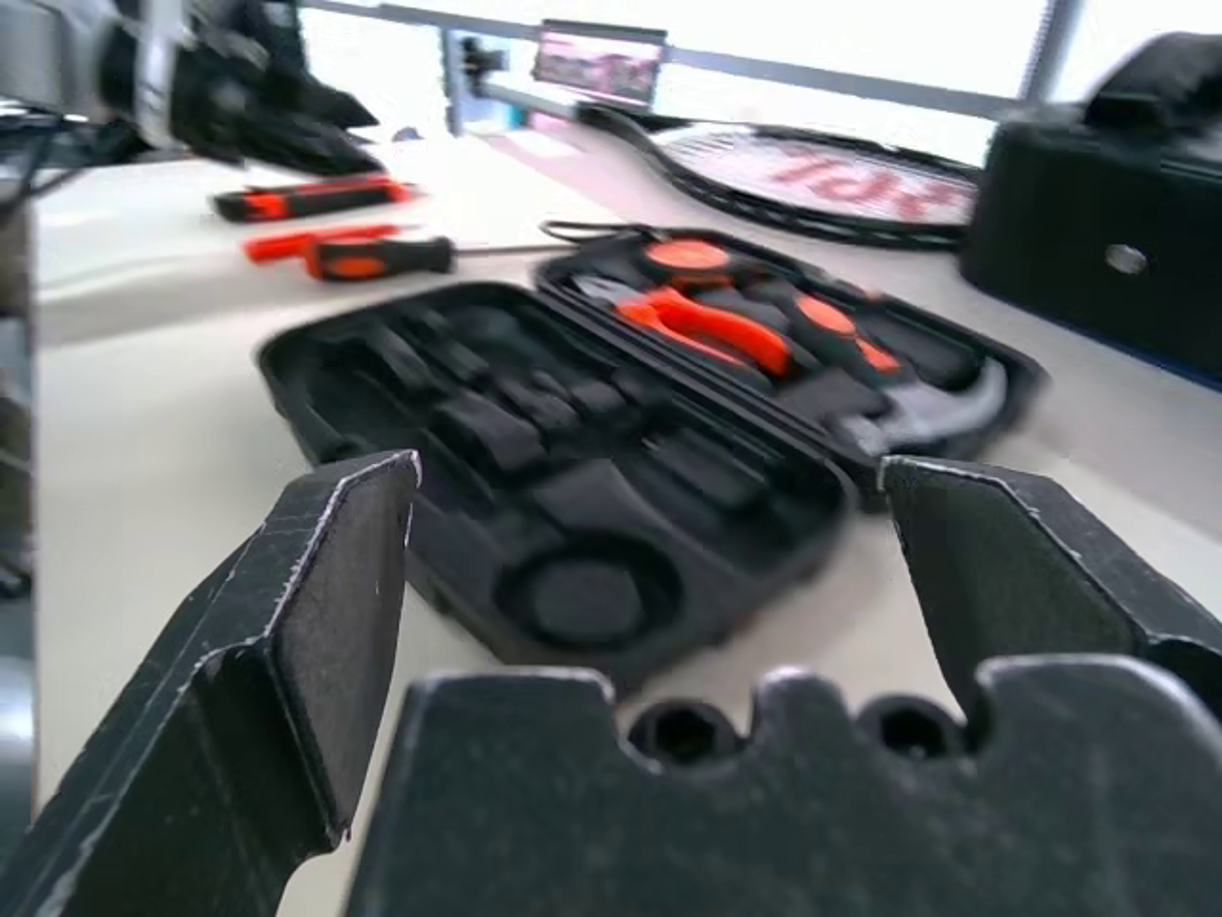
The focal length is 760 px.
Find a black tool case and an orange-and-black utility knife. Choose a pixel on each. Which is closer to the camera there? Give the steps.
Black tool case: pixel (617, 501), depth: about 26.0 cm
Orange-and-black utility knife: pixel (256, 205), depth: about 54.4 cm
Compare the depths: 26.0 < 54.4
Closer to the camera: black tool case
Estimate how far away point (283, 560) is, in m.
0.066
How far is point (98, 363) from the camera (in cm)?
36.6
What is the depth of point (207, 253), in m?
0.491
